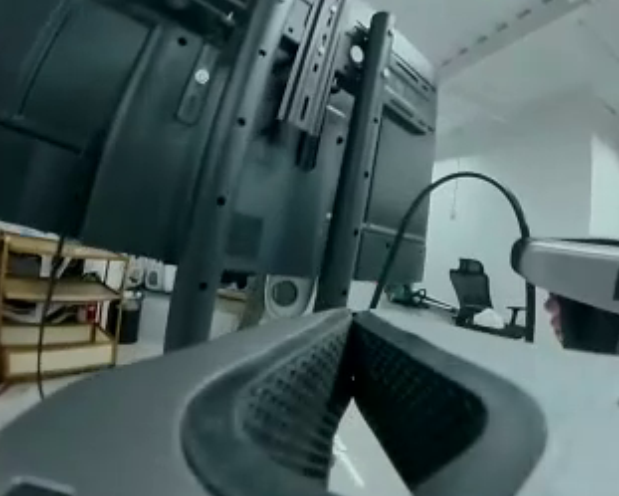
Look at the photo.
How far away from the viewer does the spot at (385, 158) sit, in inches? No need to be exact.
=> 26 in
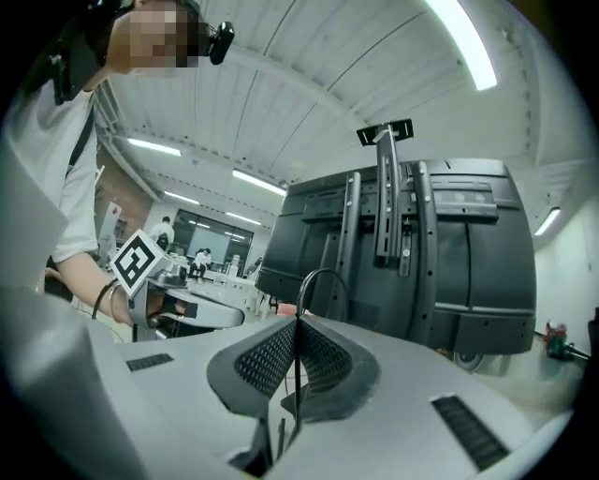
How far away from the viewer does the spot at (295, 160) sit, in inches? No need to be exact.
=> 87 in
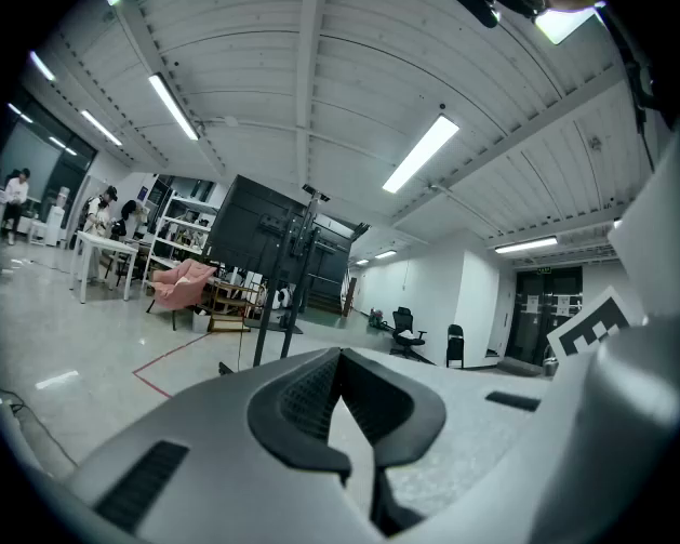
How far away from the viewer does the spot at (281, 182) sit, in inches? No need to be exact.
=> 121 in
